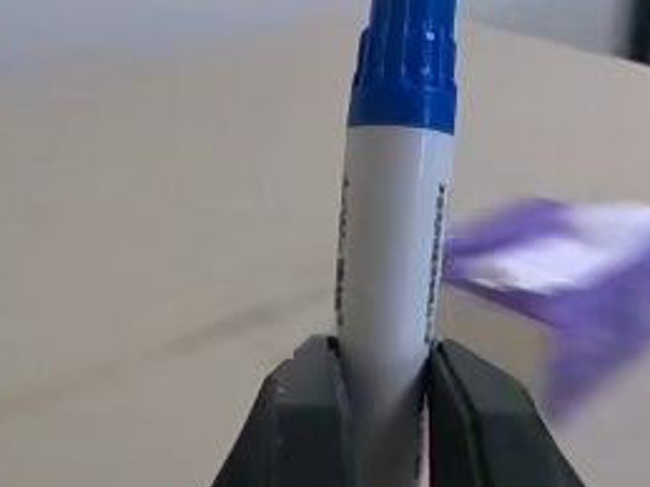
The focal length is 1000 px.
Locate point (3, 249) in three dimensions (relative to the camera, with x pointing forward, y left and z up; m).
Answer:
(0.632, 0.206, -0.004)

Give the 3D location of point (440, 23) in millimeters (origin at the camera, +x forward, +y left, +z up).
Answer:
(128, -14, 27)

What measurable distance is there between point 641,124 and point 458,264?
17.24 inches

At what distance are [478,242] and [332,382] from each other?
1.259 ft

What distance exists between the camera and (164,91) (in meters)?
0.94

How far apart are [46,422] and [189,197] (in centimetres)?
27.5

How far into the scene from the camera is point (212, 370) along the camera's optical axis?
1.647 feet

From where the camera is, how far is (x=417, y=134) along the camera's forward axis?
12.2 centimetres

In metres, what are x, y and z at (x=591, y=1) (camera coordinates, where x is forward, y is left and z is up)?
(1.550, -0.402, 0.366)

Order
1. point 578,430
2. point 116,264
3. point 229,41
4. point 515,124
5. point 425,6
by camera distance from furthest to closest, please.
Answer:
point 229,41, point 515,124, point 116,264, point 578,430, point 425,6

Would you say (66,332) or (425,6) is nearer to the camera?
(425,6)

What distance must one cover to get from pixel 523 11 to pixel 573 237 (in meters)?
1.04

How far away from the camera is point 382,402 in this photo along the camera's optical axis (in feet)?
0.41

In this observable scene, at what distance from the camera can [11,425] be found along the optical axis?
1.508ft

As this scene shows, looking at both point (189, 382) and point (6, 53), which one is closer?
point (189, 382)

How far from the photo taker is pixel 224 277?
59.4 cm

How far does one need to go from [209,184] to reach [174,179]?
0.097 ft

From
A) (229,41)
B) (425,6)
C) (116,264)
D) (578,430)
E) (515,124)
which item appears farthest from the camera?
(229,41)

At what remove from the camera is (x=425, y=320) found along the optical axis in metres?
0.13

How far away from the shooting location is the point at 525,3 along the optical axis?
1462 mm

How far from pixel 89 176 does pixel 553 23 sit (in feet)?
3.16

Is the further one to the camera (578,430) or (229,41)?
(229,41)

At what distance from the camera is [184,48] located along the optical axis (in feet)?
3.54
